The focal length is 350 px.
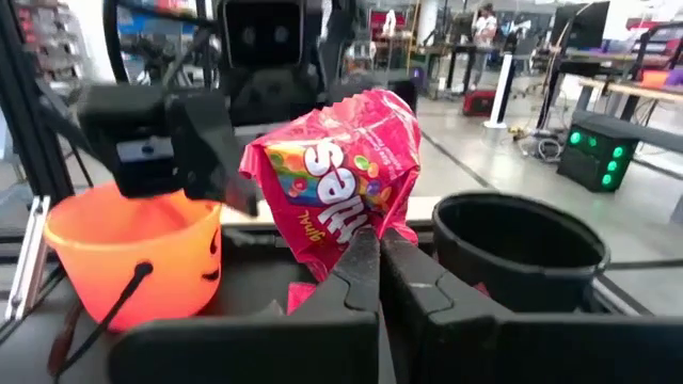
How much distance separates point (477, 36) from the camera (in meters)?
4.88

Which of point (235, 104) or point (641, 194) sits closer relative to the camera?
point (235, 104)

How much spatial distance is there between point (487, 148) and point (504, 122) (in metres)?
0.81

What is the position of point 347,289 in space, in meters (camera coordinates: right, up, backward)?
(0.002, -0.019, -0.067)

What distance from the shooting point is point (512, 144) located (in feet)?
13.07

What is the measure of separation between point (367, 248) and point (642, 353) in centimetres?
5.9

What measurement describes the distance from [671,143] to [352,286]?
352.7 cm

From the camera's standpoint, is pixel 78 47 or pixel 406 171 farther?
pixel 78 47

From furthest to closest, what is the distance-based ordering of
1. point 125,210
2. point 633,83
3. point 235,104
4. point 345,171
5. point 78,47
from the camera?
point 78,47, point 633,83, point 125,210, point 235,104, point 345,171

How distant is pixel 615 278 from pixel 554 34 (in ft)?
8.72

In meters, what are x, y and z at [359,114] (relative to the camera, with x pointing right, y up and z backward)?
(0.007, 0.026, -0.119)

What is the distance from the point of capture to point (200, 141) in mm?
176

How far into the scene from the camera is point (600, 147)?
9.390ft

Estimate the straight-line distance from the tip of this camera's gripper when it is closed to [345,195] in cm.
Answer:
1.9

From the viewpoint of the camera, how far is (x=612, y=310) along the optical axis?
1.416 ft

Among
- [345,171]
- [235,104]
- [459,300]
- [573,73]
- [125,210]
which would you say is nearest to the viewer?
[459,300]

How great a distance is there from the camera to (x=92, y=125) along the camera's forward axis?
0.564 feet

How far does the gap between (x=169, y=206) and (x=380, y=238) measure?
45.1cm

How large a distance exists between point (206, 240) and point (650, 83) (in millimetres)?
3683

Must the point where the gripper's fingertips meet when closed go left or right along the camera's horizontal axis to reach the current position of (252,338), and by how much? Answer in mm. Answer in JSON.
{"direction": "left", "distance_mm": 19}

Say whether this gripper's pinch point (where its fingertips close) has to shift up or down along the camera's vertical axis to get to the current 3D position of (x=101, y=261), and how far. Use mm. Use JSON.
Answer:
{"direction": "down", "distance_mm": 48}

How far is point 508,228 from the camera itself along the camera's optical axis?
462mm

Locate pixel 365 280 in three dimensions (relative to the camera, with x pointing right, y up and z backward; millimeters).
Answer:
(5, -18, -71)

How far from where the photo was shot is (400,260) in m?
0.08

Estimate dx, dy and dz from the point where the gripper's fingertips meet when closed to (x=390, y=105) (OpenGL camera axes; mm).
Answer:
(7, 48, -13)

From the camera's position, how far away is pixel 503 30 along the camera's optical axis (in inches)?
184.38

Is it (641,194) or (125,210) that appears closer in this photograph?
(125,210)
